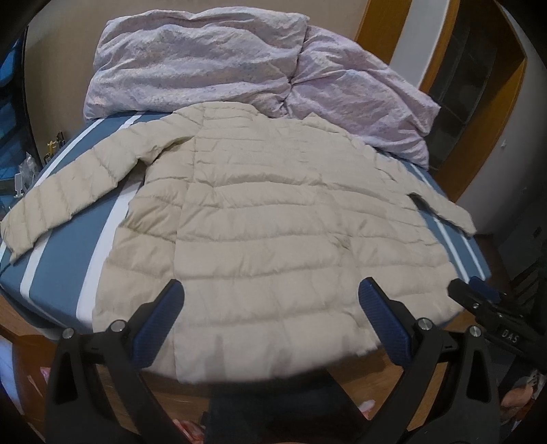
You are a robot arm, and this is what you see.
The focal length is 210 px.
Operator: Find the distance between the point at 414,128 and the camera. I need it in centimetres. Leave out the unit.
Robot: 57.6
Operator: Tell me the distance from the camera to the point at 305,320. I need it in centimetres. Leave out the unit.
Robot: 17.8
Operator: distance the point at 230,362 and the point at 411,185
I need it in centimetres. Leave out the unit.
Robot: 52.9
Operator: Which of the point at 230,362 and the point at 274,277 is the camera farther from?
Robot: point at 274,277
Operator: Estimate the camera's range to the point at 323,331. I need it in centimetres. Leave out the unit.
Robot: 17.2
